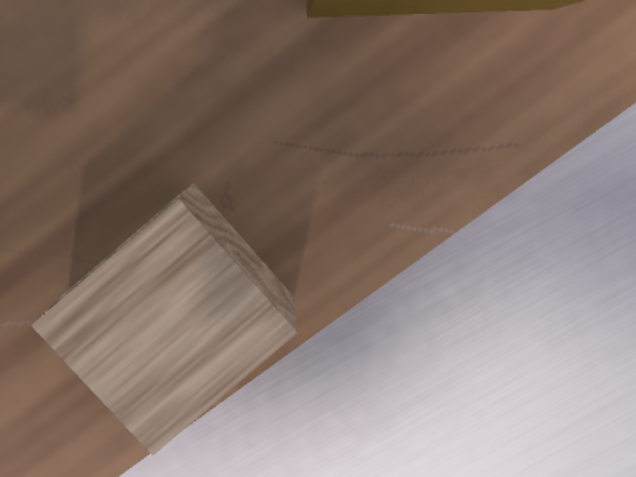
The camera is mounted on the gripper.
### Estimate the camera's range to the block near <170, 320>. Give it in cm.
10.0 cm

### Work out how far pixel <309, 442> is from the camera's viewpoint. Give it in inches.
4.8 in

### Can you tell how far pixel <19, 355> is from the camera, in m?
0.118 m

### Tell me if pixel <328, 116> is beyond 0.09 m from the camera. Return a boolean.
true

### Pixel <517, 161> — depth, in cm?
11.7 cm

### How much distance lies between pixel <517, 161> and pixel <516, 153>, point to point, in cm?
0.1 cm

